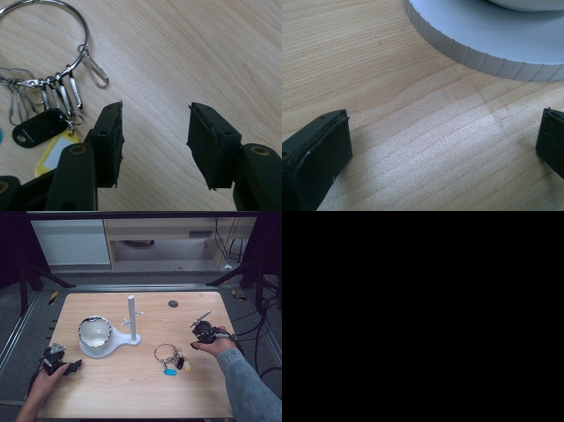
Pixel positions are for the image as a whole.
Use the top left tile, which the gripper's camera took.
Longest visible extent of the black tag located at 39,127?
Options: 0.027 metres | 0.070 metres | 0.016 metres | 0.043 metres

0.043 metres

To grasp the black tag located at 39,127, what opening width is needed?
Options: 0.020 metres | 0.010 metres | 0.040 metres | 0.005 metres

0.020 metres

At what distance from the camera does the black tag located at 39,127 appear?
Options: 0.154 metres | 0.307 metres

0.154 metres

